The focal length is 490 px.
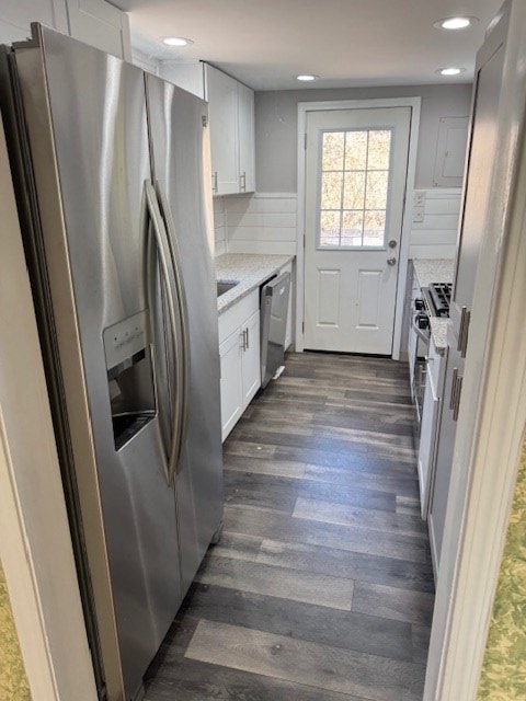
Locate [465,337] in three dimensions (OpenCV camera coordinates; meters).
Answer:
(0.57, -0.04, 1.37)

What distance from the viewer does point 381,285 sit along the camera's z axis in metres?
4.17

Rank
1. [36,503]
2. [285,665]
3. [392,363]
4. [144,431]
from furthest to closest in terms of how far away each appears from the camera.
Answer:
1. [392,363]
2. [285,665]
3. [144,431]
4. [36,503]

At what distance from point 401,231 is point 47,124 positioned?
11.5 feet

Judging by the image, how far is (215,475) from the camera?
200 cm

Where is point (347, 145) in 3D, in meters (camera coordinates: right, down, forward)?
(0.68, -1.66, 3.91)

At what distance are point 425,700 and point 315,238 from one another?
354 cm

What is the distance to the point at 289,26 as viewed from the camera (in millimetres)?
2119

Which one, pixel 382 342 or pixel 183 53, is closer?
pixel 183 53

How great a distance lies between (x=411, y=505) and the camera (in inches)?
94.0

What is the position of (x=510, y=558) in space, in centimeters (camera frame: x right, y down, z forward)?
(40, 34, 79)

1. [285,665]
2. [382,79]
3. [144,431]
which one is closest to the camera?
[144,431]

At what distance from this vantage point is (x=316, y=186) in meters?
4.05

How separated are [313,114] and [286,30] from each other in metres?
1.82

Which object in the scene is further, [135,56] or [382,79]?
[382,79]

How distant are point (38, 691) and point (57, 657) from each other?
0.08m

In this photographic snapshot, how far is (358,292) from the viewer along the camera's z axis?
13.9 ft

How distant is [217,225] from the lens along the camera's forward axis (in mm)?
4145

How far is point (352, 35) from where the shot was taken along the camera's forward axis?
7.46 ft

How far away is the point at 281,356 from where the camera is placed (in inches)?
154

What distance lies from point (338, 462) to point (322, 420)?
1.70ft

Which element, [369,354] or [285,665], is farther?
[369,354]

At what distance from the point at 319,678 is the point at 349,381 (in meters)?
2.48
